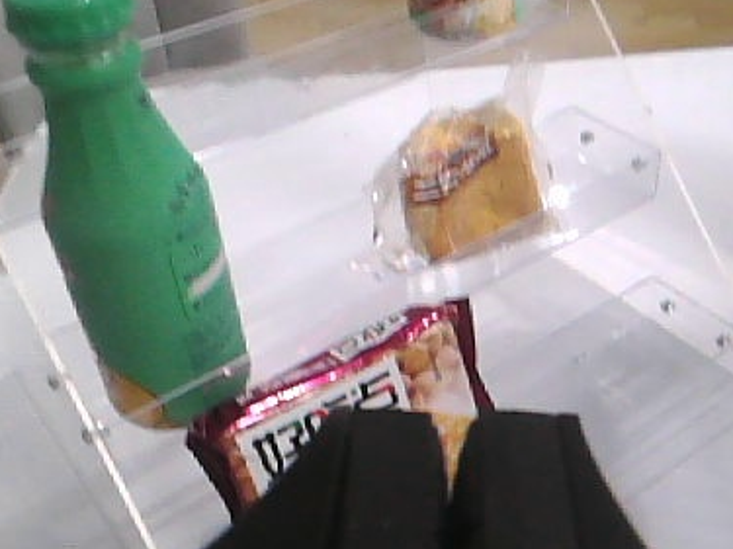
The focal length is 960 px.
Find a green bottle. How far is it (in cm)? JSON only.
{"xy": [126, 206], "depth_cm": 36.5}
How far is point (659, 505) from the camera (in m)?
0.517
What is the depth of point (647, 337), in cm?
62.1
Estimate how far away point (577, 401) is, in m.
0.580
